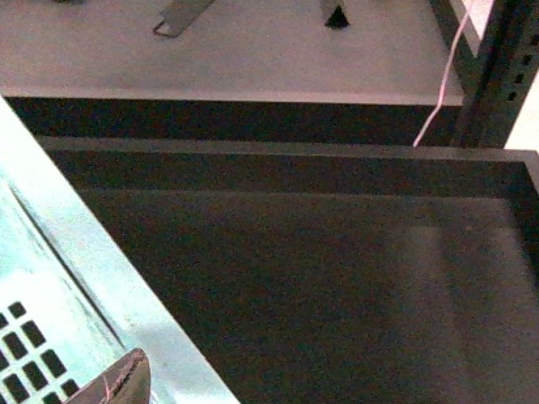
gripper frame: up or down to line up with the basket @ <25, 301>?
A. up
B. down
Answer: B.
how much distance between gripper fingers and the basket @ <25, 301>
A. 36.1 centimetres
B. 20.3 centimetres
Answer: A.
